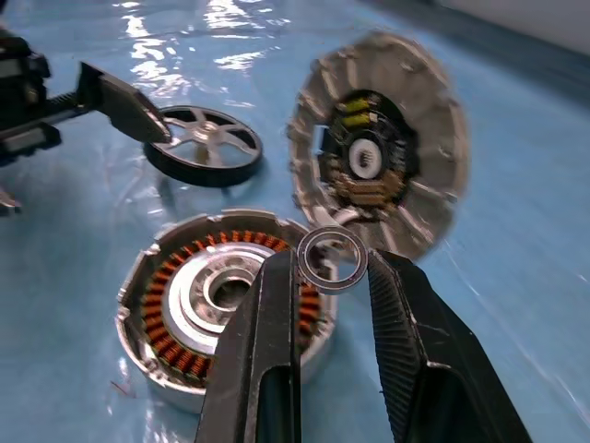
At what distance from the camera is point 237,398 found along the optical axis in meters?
0.057

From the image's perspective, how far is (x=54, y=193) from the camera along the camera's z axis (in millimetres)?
264

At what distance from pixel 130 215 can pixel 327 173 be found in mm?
150

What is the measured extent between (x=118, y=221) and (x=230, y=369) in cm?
21.2

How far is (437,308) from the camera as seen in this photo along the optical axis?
0.071 meters

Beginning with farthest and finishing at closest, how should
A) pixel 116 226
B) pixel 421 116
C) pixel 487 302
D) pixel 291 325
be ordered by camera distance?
pixel 116 226
pixel 487 302
pixel 421 116
pixel 291 325

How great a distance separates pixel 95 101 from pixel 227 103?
5.83 inches

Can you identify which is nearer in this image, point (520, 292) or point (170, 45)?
point (520, 292)

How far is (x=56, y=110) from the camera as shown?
0.212 m

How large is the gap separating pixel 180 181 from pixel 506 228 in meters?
0.216

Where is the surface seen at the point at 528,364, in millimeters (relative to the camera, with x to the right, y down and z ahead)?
(111, 66, 170)

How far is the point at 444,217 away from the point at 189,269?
112 mm

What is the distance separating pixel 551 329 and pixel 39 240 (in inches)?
11.78

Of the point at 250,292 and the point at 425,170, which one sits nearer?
the point at 250,292

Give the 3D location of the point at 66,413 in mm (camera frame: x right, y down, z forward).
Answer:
(-98, 82, 157)

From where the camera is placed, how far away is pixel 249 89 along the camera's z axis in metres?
0.371

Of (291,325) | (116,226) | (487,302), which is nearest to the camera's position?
(291,325)

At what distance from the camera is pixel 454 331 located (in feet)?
0.219

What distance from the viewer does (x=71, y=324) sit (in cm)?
18.8

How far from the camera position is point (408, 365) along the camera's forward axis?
0.215ft

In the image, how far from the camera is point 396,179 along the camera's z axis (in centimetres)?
14.2

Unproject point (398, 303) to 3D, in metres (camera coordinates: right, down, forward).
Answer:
(0.022, 0.016, 0.074)

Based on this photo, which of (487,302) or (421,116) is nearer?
(421,116)
